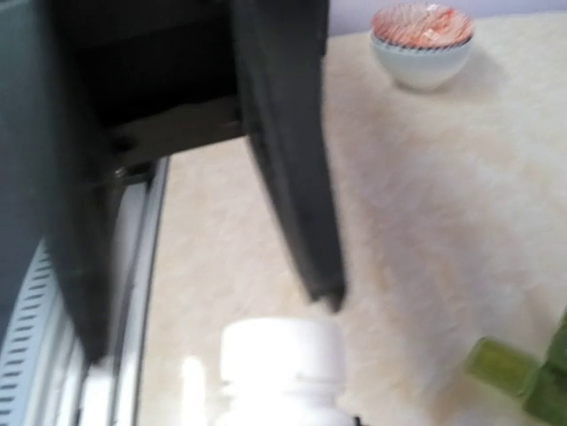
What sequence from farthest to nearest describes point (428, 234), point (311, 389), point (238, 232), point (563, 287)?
point (238, 232), point (428, 234), point (563, 287), point (311, 389)

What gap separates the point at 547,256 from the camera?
0.33 m

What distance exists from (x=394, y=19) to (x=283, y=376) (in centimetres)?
53.6

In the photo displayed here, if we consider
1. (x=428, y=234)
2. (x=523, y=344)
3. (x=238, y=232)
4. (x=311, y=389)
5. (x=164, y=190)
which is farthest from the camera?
(x=164, y=190)

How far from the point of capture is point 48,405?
29.8 centimetres

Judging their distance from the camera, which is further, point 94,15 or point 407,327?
point 407,327

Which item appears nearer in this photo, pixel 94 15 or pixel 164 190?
pixel 94 15

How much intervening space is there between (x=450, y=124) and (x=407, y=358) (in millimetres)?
275

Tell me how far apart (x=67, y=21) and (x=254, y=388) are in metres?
0.09

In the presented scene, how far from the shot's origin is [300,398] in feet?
0.25

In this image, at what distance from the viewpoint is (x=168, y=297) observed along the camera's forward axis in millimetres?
357

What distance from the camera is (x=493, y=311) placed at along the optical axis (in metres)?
0.30

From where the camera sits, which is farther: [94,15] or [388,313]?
[388,313]

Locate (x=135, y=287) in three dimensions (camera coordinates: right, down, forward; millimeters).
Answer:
(-120, 63, 368)

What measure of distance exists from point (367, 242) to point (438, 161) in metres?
0.12

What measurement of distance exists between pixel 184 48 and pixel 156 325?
272mm

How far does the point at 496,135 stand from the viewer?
1.439 ft

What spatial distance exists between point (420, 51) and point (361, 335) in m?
0.30

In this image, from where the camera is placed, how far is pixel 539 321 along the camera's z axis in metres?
0.29

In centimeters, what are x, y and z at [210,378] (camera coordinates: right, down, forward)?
(-4.8, 11.5, 30.2)

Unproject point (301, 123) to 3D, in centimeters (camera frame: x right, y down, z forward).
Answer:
(0.4, -1.6, 8.2)

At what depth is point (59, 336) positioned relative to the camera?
0.34 metres

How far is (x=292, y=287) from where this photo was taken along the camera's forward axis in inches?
13.68
